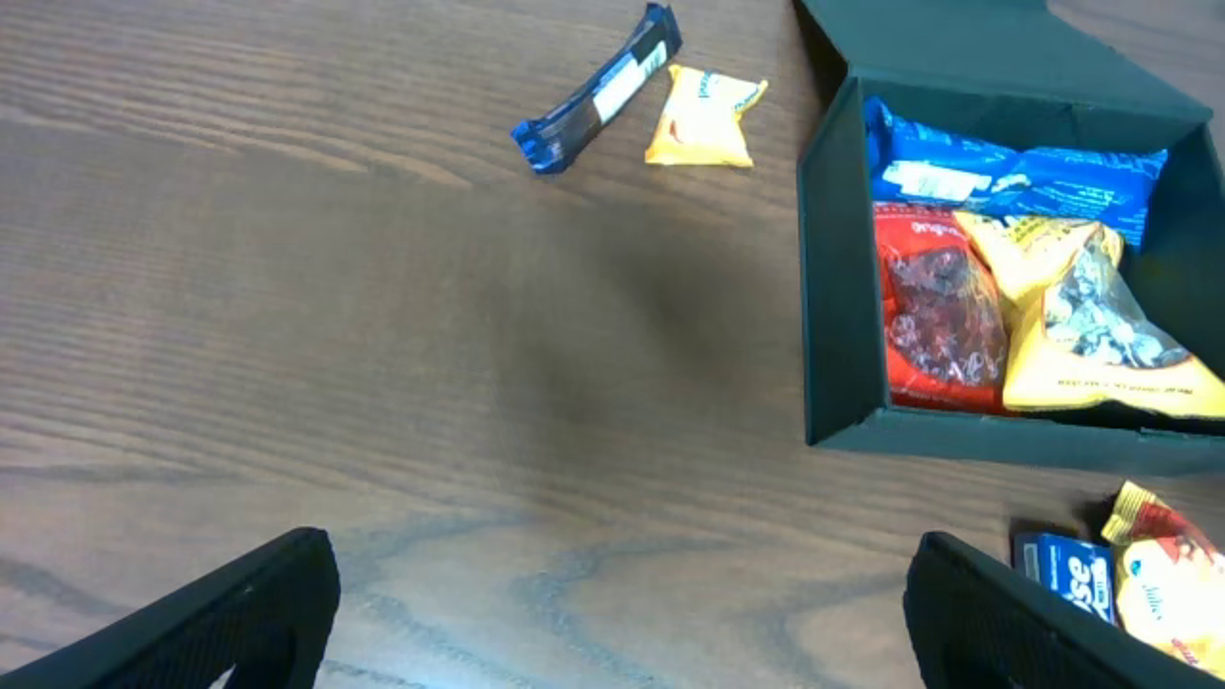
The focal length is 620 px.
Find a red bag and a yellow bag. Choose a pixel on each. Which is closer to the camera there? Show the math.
Red bag: at (946, 337), depth ≈ 31.3 cm
Yellow bag: at (699, 136), depth ≈ 36.5 cm
Compare the depths: 31.3 < 36.5
Answer: red bag
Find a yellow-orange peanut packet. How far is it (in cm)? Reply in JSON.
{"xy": [1168, 557], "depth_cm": 29.4}
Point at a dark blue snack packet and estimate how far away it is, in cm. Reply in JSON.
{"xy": [550, 136], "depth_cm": 35.4}
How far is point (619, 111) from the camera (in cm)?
38.9
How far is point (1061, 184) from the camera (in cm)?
32.9
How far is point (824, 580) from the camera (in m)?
0.31
